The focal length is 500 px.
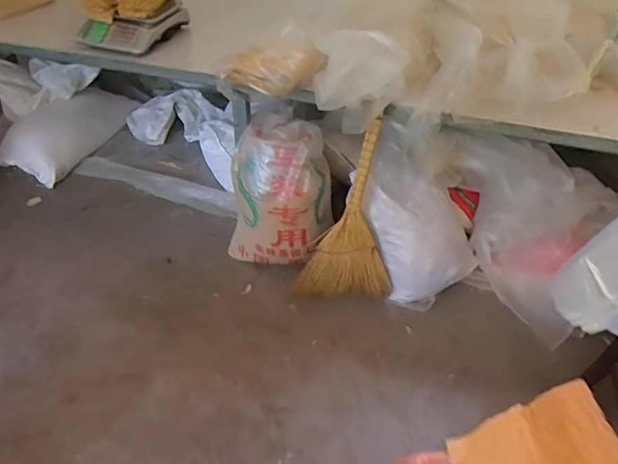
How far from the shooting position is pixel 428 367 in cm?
166.3

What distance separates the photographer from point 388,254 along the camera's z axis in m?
1.80

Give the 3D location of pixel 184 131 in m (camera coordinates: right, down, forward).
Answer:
(-0.681, -0.547, 2.676)

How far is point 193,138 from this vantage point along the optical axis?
2.60 metres

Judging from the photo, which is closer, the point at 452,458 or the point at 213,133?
the point at 452,458

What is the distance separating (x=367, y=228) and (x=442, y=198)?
0.35m

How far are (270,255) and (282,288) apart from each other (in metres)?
0.14

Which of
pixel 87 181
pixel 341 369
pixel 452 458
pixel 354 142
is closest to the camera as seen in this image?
pixel 452 458

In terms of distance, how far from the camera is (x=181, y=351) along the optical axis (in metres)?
1.78

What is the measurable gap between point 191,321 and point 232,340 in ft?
0.59

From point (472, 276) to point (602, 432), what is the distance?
1.58 m

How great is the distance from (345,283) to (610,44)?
1.07 metres

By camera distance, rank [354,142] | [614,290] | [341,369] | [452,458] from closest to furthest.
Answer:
[452,458]
[614,290]
[341,369]
[354,142]

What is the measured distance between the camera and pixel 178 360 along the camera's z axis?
5.762ft

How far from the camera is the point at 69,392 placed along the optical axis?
5.105 feet

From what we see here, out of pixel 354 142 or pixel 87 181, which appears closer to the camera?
pixel 354 142

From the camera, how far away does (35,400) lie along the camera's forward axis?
156.1 cm

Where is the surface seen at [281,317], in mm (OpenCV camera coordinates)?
(-100, 315, 1831)

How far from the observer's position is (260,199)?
179.4 centimetres

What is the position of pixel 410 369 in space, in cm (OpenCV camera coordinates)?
(33.4, 45.1, 167.5)

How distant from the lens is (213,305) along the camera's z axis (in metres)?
1.87

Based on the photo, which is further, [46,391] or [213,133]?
[213,133]

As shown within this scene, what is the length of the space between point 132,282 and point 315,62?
1.11 meters
